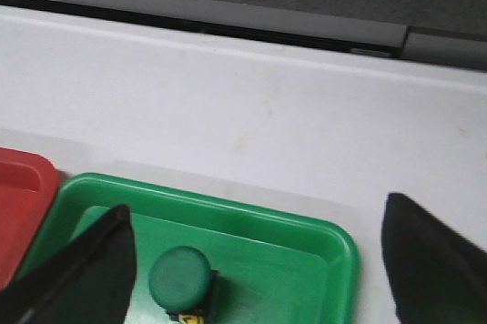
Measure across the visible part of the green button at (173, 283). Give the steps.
Actual size ~ 4.0 cm
Edge pixels: (148, 277), (211, 292)
Apparent size = sqrt((211 - 148)**2 + (292 - 277)**2) = 65 px
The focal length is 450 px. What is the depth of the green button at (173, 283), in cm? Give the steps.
Depth = focal length * actual size / apparent size = 450 * 4.0 / 65 = 27.7 cm
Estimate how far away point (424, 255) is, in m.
0.09
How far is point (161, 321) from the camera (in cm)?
33.4
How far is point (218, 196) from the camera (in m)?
0.38
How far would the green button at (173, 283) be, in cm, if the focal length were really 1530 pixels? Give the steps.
Depth = focal length * actual size / apparent size = 1530 * 4.0 / 65 = 94.2 cm
